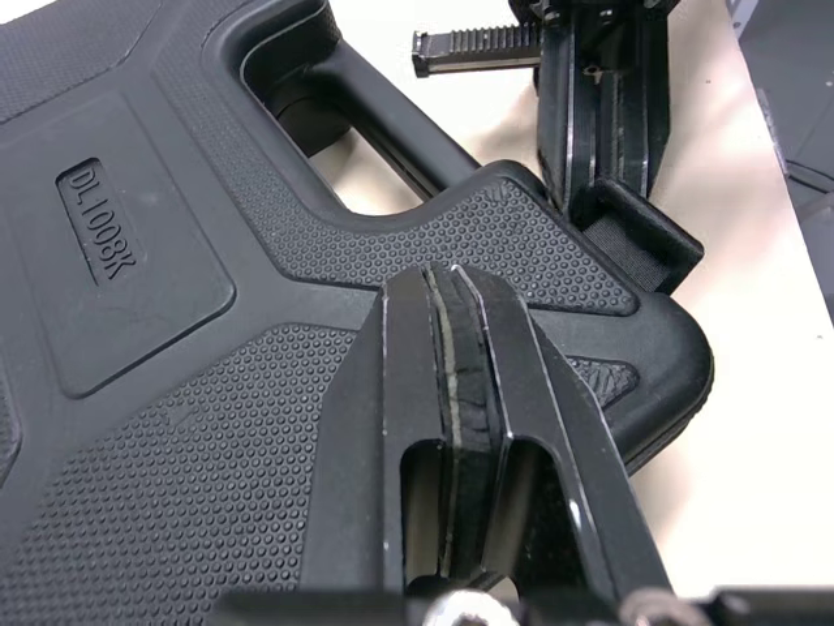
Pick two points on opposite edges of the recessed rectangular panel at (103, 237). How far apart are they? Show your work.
Real size ≈ 4.1 cm
Edge pixels: (30, 280), (179, 194)
Size in the image = √((179 − 30)² + (280 − 194)²) = 172 px
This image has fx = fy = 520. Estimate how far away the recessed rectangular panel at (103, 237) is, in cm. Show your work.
Distance from the camera = focal length × real size / size in the image = 520 × 4.1 / 172 = 12.4 cm
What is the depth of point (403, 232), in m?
0.119
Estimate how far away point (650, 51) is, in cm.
14.5
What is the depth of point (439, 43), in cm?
17.4
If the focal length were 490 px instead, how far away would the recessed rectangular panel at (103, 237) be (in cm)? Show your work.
Distance from the camera = focal length × real size / size in the image = 490 × 4.1 / 172 = 11.7 cm
